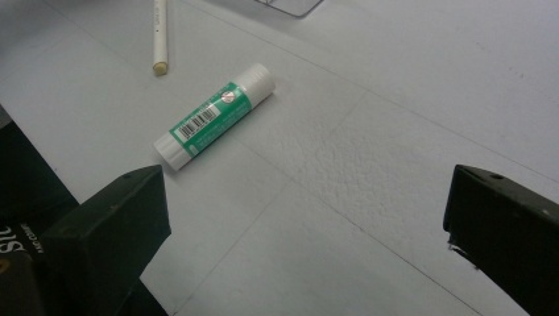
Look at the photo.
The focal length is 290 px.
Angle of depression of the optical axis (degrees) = 61
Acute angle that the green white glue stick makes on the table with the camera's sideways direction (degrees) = 43
